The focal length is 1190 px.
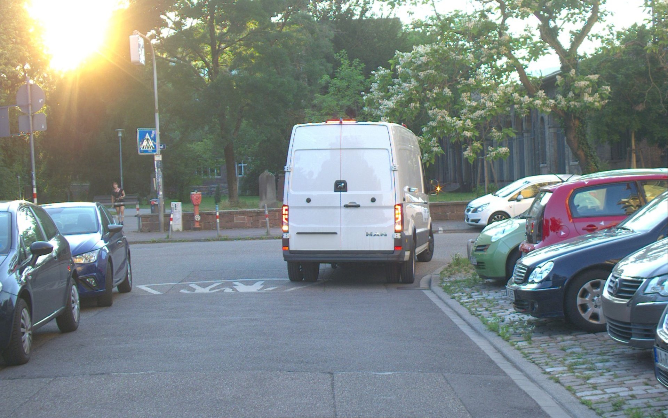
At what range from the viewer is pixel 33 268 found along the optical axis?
36.2 feet

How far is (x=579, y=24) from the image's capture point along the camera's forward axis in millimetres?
40853

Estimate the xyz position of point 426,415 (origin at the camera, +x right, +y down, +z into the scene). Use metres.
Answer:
(0.67, 1.48, 8.44)

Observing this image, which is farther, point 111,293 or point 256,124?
point 256,124

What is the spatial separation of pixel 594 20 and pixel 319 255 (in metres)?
25.4

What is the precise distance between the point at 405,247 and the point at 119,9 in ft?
128

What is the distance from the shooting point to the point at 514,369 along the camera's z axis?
10644 millimetres

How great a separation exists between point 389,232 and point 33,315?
820 centimetres

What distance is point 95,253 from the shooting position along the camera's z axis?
15.5 m

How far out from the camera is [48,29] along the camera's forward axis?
150 ft

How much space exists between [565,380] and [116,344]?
472cm

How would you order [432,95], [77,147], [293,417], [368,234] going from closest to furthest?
[293,417]
[368,234]
[432,95]
[77,147]

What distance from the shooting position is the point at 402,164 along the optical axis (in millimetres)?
18136

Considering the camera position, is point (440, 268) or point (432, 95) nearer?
point (440, 268)

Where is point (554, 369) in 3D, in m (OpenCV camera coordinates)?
(1.95, 1.43, 10.45)

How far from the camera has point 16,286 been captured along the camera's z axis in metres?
10.6

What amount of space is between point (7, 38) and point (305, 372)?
35.3 metres

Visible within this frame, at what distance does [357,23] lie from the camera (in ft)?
258

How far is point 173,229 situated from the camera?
127 feet

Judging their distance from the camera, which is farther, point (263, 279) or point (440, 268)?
point (440, 268)

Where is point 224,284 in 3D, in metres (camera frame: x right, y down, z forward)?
(-1.76, 1.31, 19.63)

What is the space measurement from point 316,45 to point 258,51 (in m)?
8.82

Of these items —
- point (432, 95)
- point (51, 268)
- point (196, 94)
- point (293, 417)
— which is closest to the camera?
point (293, 417)
